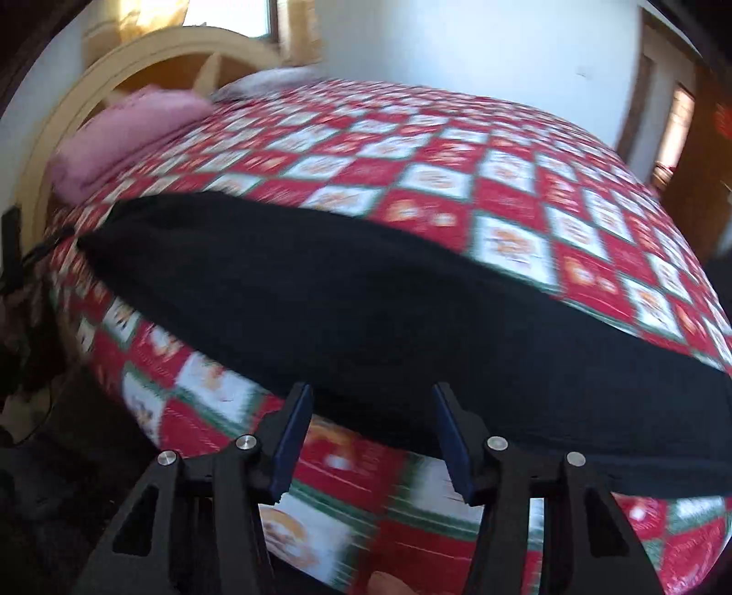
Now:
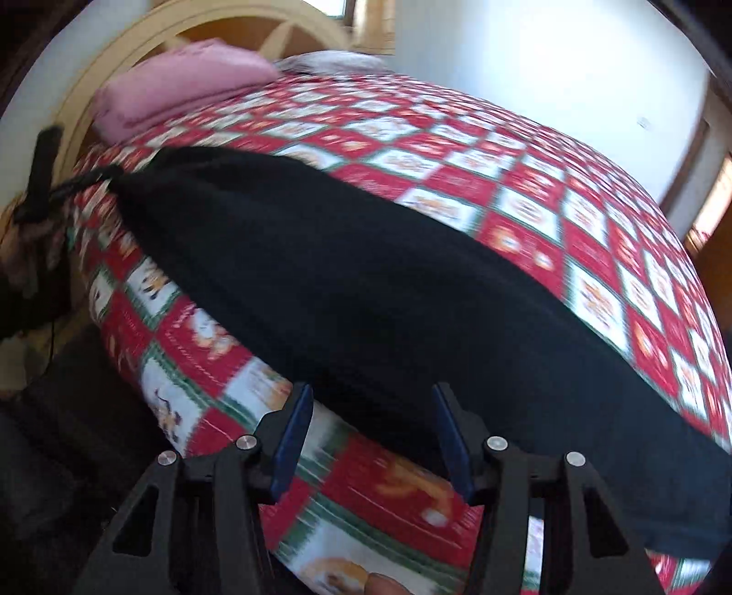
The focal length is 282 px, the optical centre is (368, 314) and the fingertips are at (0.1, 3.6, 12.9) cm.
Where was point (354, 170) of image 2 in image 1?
[269, 186]
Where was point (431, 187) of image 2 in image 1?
[338, 183]
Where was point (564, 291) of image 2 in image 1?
[465, 242]
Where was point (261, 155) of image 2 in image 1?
[191, 194]
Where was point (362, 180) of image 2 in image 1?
[275, 193]
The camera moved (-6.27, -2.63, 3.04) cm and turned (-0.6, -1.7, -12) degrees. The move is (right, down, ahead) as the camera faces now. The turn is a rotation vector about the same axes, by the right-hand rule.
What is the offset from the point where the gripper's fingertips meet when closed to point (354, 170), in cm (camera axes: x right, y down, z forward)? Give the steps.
In image 1: (269, 186)
Lens distortion: too large to triangulate
Estimated depth ≈ 28.5 cm
Right of the camera ≈ -1.6 cm
Down from the camera ≈ -16.1 cm
From the fingertips = (right, down, depth) - fingertips = (-1.6, -16.1, 28.5) - (0.1, 3.6, 12.9) = (-1.7, -19.7, 15.6) cm
Would closing now pinch that exact spot? no
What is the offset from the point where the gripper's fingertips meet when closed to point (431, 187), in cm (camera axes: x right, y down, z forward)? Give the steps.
In image 1: (338, 183)
Lens distortion: too large to triangulate
Estimated depth ≈ 28.1 cm
Right of the camera ≈ 6.8 cm
Down from the camera ≈ -13.9 cm
From the fingertips = (right, down, depth) - fingertips = (6.8, -13.9, 28.1) - (0.1, 3.6, 12.9) = (6.7, -17.5, 15.2) cm
Would closing now pinch that exact spot? no
